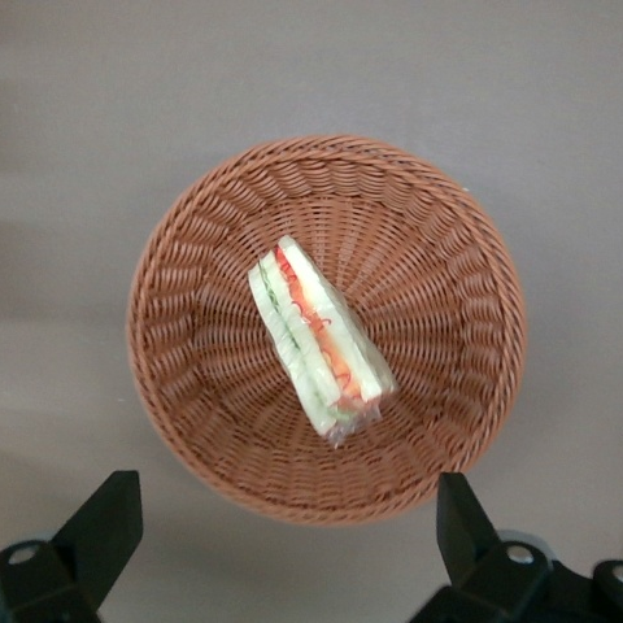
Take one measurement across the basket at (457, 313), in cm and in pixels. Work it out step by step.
True span ≈ 29.3 cm
Edge pixels: (168, 443), (485, 214)
Span in the image = √((485 − 168)² + (443 − 214)²) = 391 px
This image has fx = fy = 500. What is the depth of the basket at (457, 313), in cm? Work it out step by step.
Distance = focal length × true span ÷ span in the image = 500 × 29.3 ÷ 391 = 37.5 cm
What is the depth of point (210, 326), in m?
0.42
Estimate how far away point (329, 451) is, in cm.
42.9
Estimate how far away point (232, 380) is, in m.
0.42
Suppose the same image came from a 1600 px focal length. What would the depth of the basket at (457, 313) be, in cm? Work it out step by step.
Distance = focal length × true span ÷ span in the image = 1600 × 29.3 ÷ 391 = 119.9 cm
